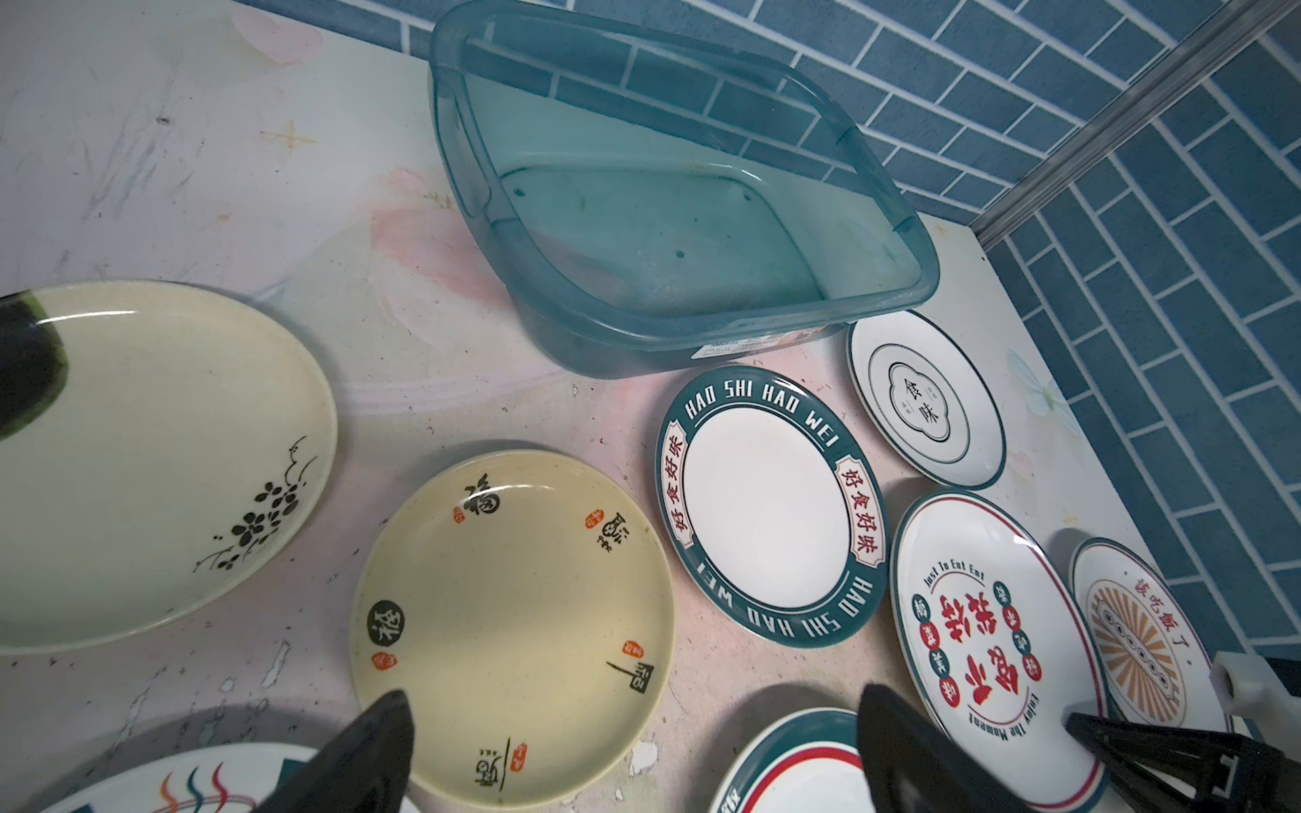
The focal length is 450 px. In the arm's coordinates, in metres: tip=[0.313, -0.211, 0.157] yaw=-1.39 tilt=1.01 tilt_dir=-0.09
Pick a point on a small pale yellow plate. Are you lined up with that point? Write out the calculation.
Small pale yellow plate: pixel (514, 618)
Spot straight below the gripper: (515, 693)
Offset right in the picture ≈ -0.003 m
Offset up in the picture ≈ 0.031 m
Picture right, in the arm's axes = (cos(yaw), sin(yaw)) = (cos(-1.39), sin(-1.39)) = (0.180, -0.984)
Picture up, in the arm's axes = (-sin(yaw), cos(yaw)) = (0.984, 0.180)
Move = offset right × picture right + offset up × picture up = -0.003 × (0.180, -0.984) + 0.031 × (0.984, 0.180) = (0.030, 0.009) m
Target = tip + move = (0.313, -0.211) + (0.030, 0.009) = (0.343, -0.202) m
Distance to move = √(0.030² + 0.009²) = 0.031 m
Lined up (within 0.02 m)? 0.031 ≥ 0.02, so no
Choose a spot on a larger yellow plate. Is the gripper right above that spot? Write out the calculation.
Larger yellow plate: pixel (154, 456)
Spot straight below the gripper: (515, 693)
Offset right in the picture ≈ -0.166 m
Offset up in the picture ≈ 0.086 m
Picture right, in the arm's axes = (cos(yaw), sin(yaw)) = (cos(-1.39), sin(-1.39)) = (0.180, -0.984)
Picture up, in the arm's axes = (-sin(yaw), cos(yaw)) = (0.984, 0.180)
Move = offset right × picture right + offset up × picture up = -0.166 × (0.180, -0.984) + 0.086 × (0.984, 0.180) = (0.055, 0.179) m
Target = tip + move = (0.313, -0.211) + (0.055, 0.179) = (0.368, -0.032) m
Distance to move = √(0.055² + 0.179²) = 0.187 m
Lined up (within 0.02 m)? 0.187 ≥ 0.02, so no
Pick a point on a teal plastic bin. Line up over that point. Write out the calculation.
Teal plastic bin: pixel (492, 212)
Spot straight below the gripper: (515, 693)
Offset right in the picture ≈ -0.048 m
Offset up in the picture ≈ 0.189 m
Picture right, in the arm's axes = (cos(yaw), sin(yaw)) = (cos(-1.39), sin(-1.39)) = (0.180, -0.984)
Picture up, in the arm's axes = (-sin(yaw), cos(yaw)) = (0.984, 0.180)
Move = offset right × picture right + offset up × picture up = -0.048 × (0.180, -0.984) + 0.189 × (0.984, 0.180) = (0.177, 0.081) m
Target = tip + move = (0.313, -0.211) + (0.177, 0.081) = (0.490, -0.130) m
Distance to move = √(0.177² + 0.081²) = 0.195 m
Lined up before moving (within 0.02 m)? 0.195 ≥ 0.02, so no
